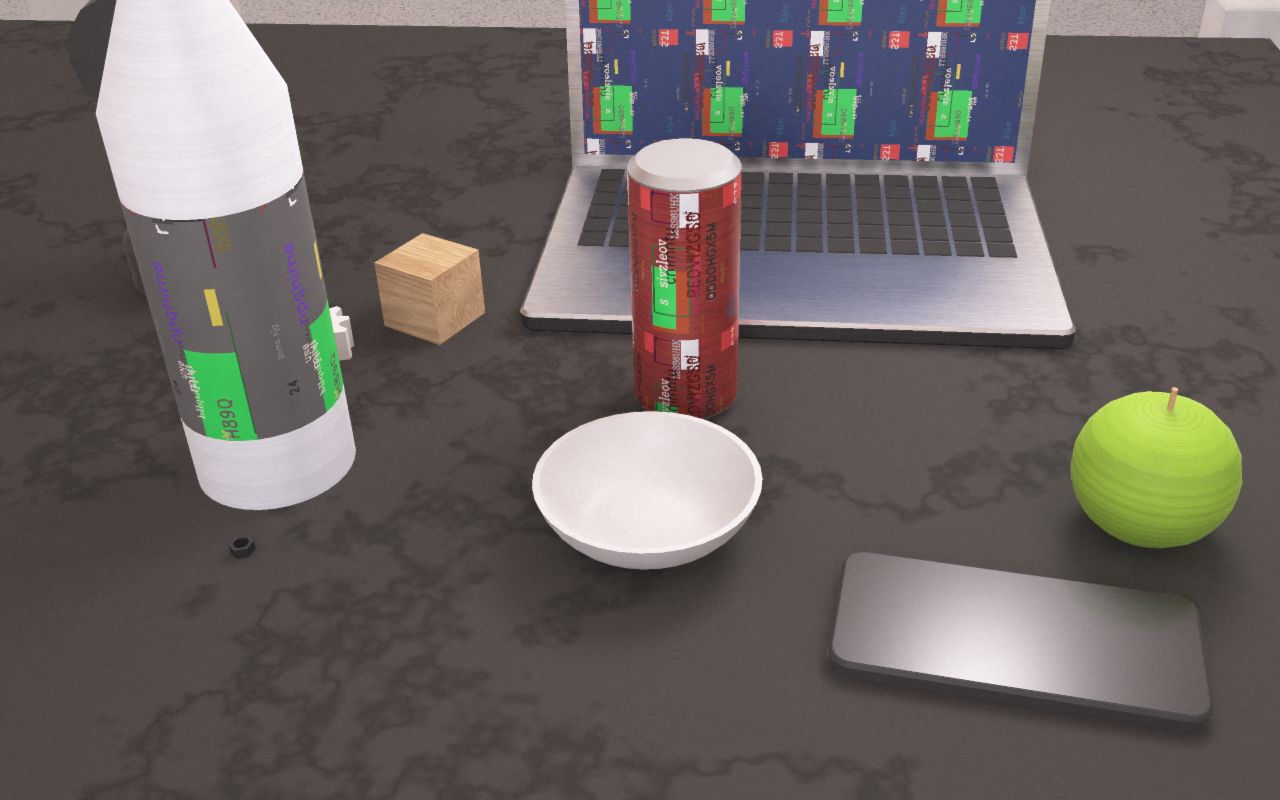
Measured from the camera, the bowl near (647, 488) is 59.8 centimetres away.
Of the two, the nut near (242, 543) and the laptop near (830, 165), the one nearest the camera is the nut.
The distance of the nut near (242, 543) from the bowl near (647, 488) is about 18.5 centimetres.
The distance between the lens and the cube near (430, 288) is 69.6 centimetres.
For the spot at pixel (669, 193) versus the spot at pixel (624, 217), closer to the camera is the spot at pixel (669, 193).
